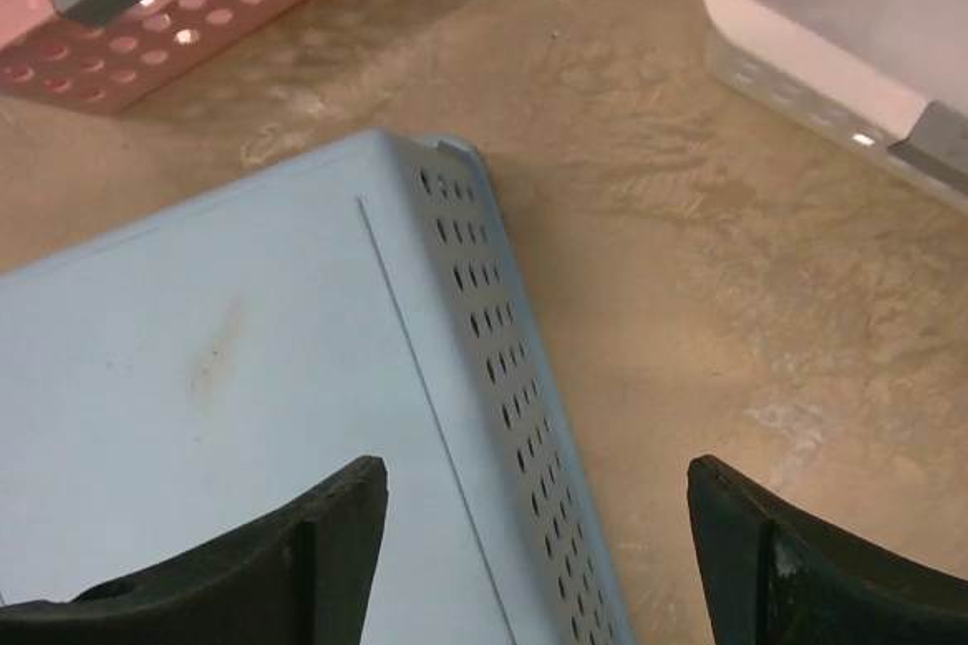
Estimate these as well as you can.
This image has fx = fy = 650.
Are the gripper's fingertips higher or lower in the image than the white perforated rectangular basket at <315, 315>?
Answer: lower
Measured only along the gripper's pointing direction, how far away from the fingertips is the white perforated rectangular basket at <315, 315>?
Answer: 50 millimeters
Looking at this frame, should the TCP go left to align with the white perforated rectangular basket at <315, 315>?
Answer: yes
